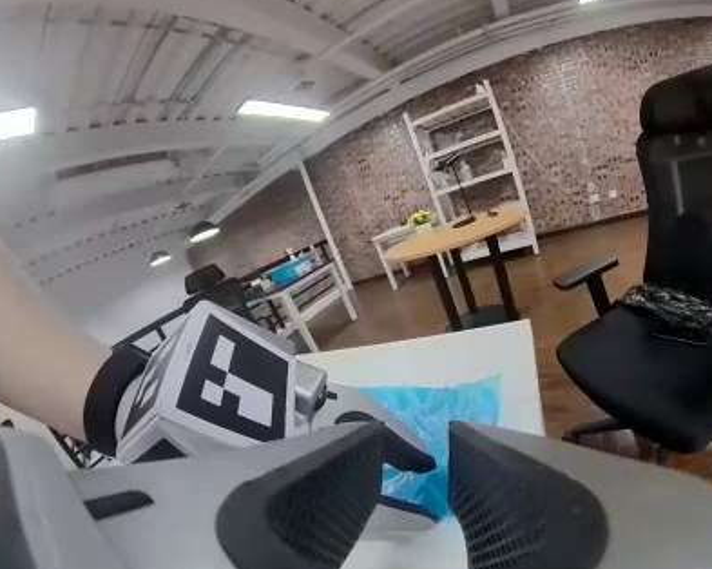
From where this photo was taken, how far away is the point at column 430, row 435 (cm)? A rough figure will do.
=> 26
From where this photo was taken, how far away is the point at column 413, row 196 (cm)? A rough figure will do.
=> 379
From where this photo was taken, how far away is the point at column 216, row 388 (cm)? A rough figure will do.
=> 11
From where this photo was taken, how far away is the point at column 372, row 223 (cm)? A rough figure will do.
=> 432
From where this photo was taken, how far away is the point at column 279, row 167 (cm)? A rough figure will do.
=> 474
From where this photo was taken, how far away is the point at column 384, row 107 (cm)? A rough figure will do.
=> 349
